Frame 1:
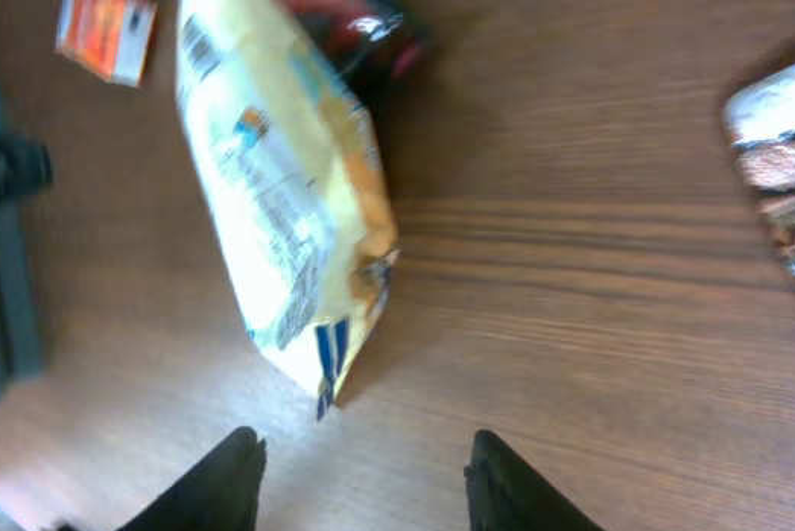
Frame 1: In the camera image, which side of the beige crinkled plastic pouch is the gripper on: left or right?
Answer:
right
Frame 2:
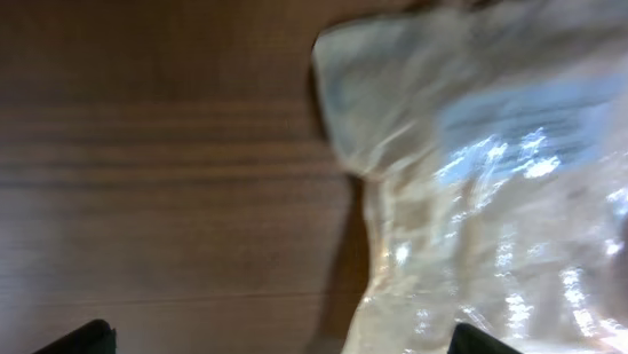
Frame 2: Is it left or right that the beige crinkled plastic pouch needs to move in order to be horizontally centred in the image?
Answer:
left
